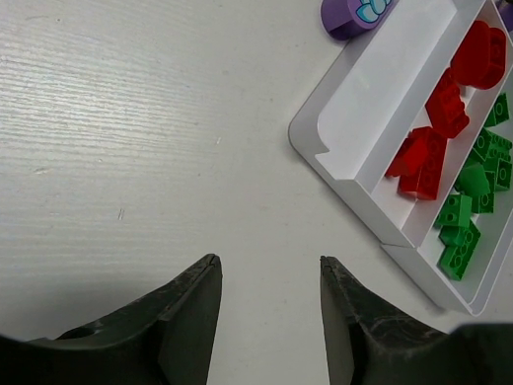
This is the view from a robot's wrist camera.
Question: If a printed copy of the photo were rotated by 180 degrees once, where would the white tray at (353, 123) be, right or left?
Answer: left

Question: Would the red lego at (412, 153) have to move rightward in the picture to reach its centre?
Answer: no

